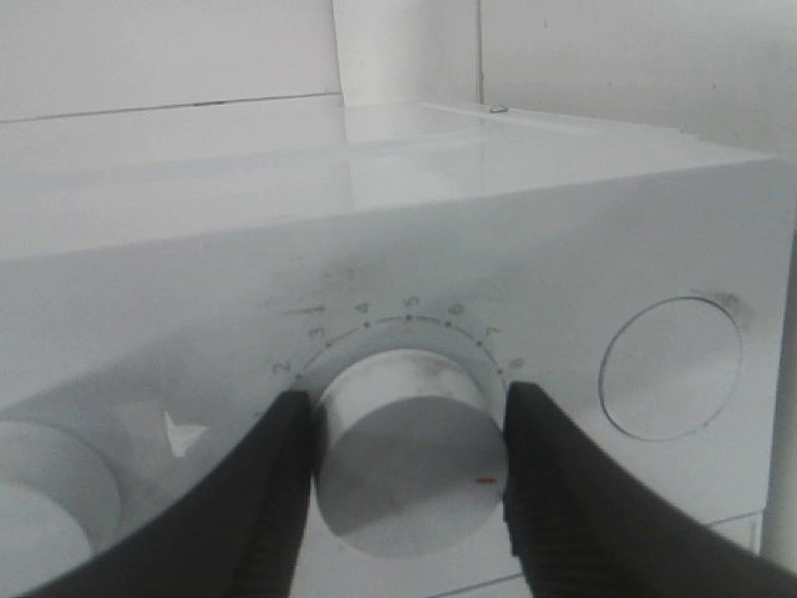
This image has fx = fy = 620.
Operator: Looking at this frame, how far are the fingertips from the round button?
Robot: 6cm.
